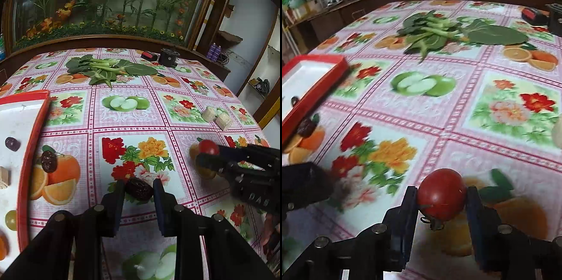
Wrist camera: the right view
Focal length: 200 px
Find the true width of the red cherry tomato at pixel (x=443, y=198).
3.0 cm.
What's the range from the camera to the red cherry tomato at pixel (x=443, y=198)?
10.3 cm.
